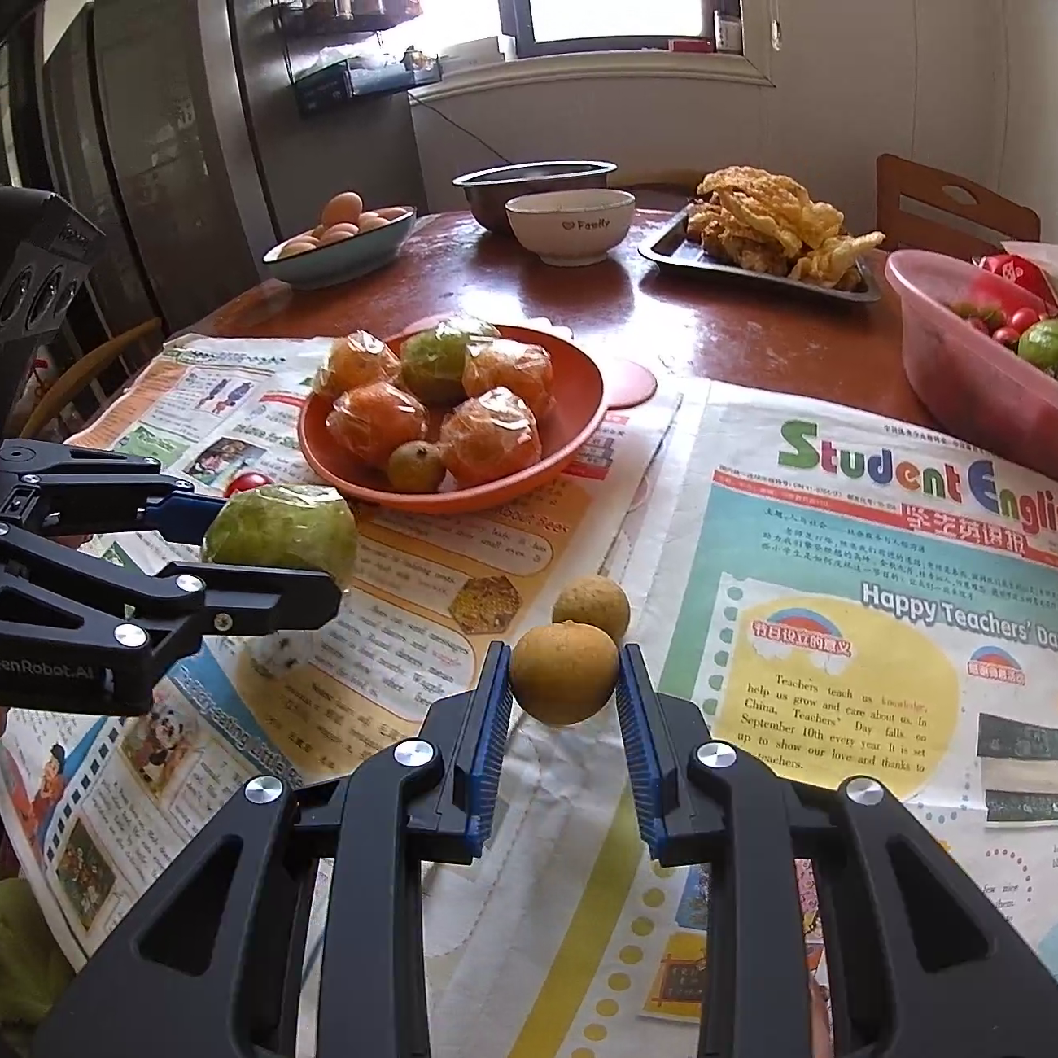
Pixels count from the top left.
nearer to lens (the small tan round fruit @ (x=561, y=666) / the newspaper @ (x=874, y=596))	small tan round fruit
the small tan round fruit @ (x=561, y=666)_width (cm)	2.5
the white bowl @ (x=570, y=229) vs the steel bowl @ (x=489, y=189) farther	steel bowl
